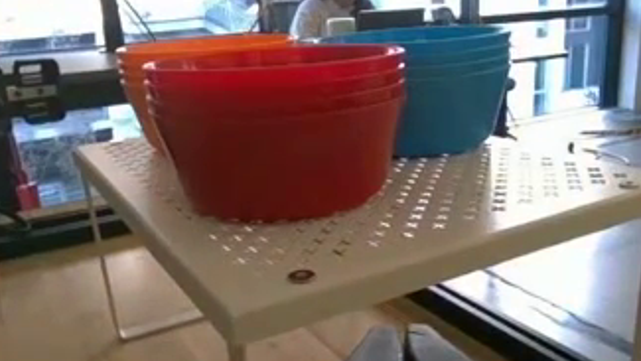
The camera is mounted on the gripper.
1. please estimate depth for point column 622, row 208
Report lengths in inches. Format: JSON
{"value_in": 10.8}
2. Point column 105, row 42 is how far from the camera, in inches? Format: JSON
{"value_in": 64.1}
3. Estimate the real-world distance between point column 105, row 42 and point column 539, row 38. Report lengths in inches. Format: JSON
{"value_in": 148.1}
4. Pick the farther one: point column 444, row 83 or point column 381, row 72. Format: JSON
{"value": "point column 444, row 83"}
